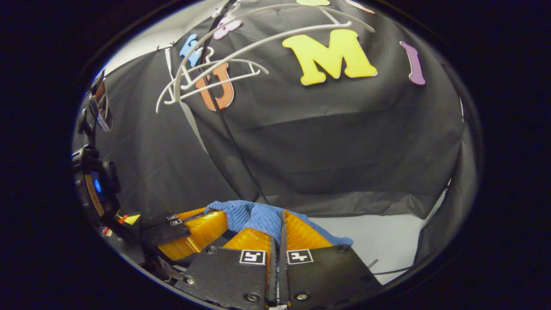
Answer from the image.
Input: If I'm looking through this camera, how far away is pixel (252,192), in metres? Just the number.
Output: 1.042
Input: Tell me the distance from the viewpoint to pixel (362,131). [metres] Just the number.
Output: 0.525
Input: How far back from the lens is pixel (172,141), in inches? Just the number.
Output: 26.5
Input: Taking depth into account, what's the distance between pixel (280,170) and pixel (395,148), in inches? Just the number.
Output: 26.0
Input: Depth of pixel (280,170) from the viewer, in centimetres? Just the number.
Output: 80.0
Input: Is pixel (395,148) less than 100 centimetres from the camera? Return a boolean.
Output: true
